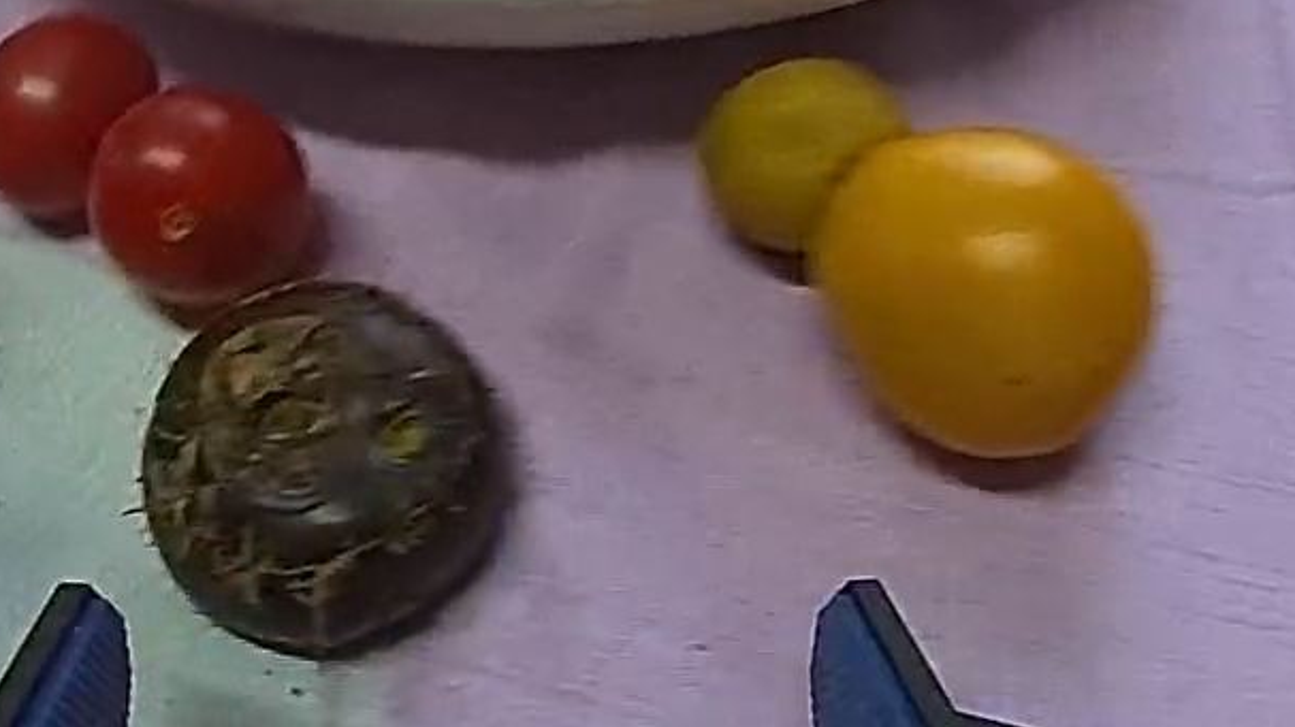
The range from the camera to the rough dark fruit at (321, 459) is 5in.
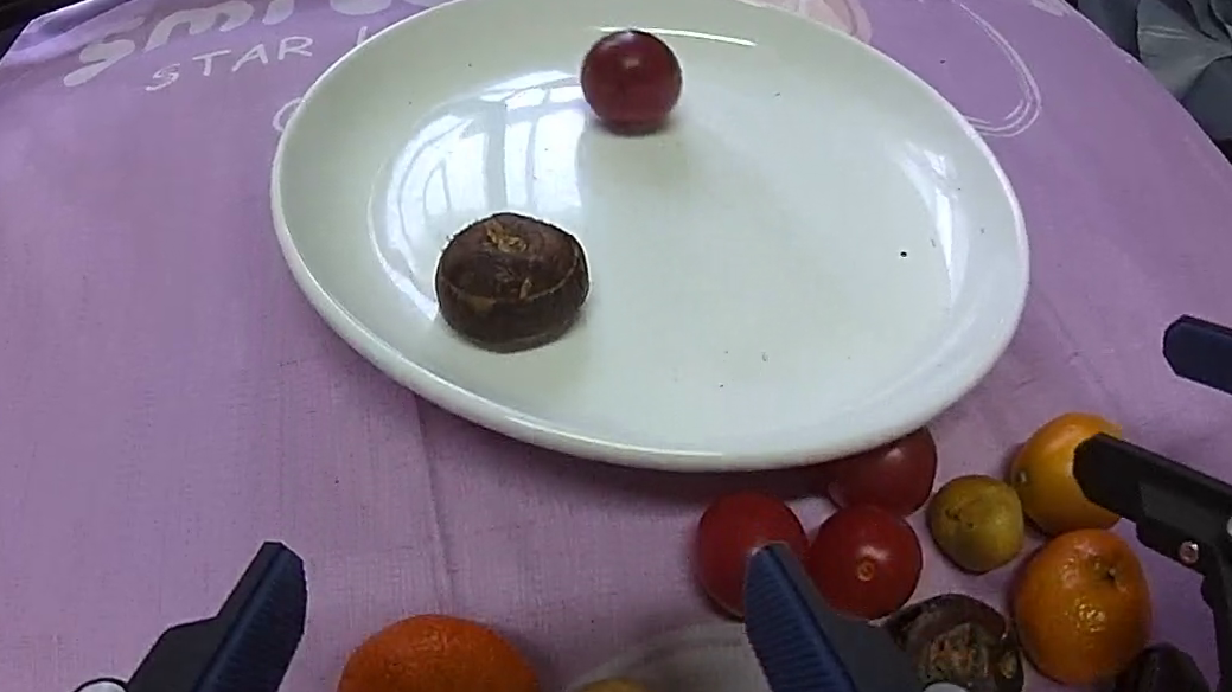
The range from the camera to the red tomato at (630, 82) is 10in.
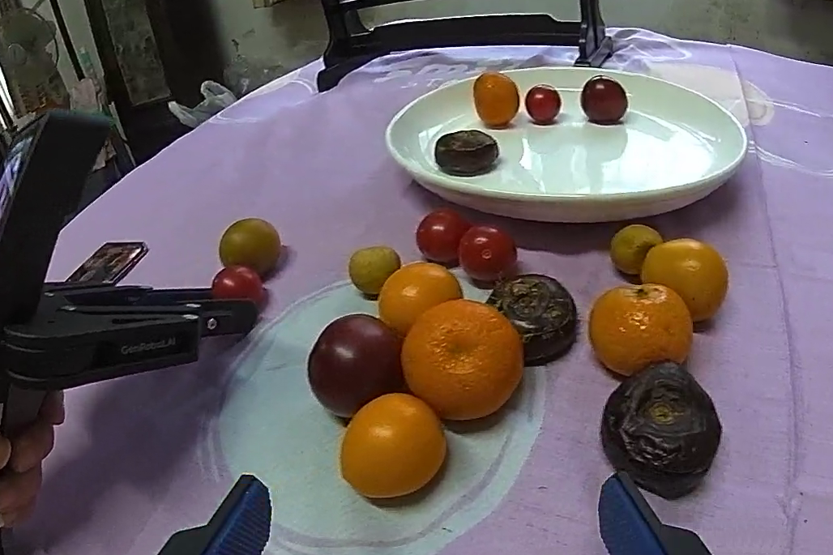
The range from the camera to the dark plum at (354, 364) is 7in.
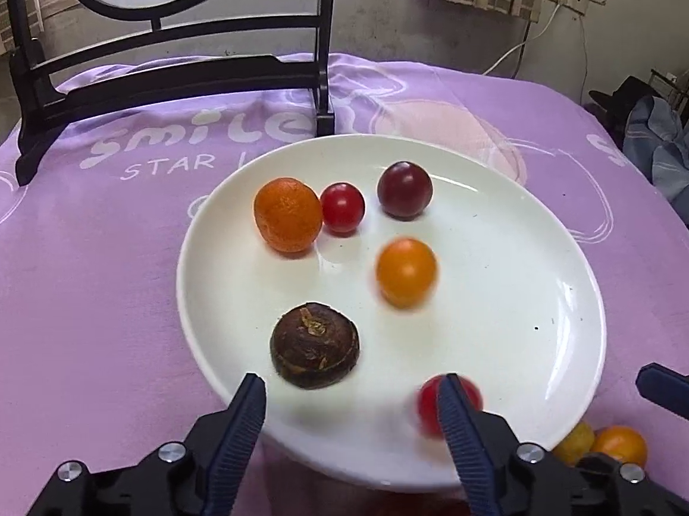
The range from the camera to the small red tomato at (343, 207) is 9in.
